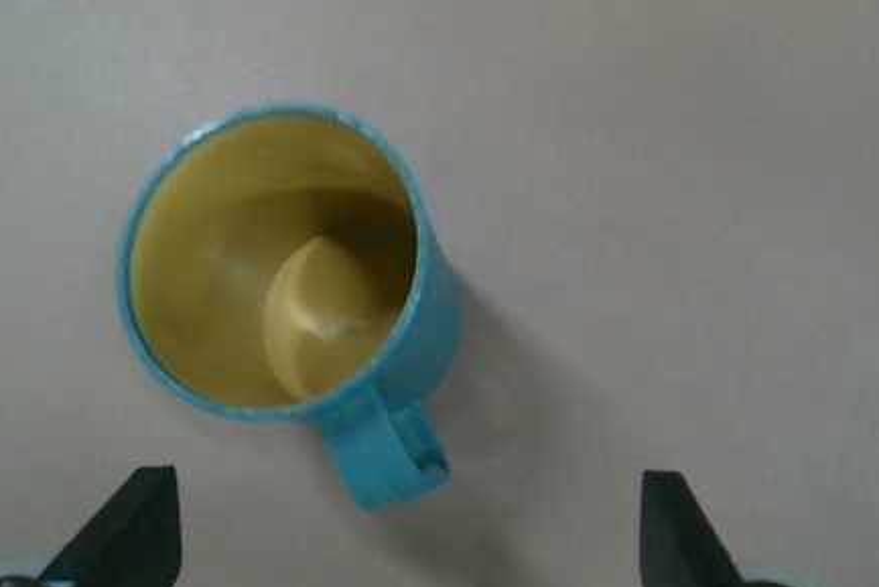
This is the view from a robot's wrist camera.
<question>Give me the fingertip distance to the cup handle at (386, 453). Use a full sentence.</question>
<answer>The cup handle at (386, 453) lies roughly 0.029 m from the fingertips.</answer>
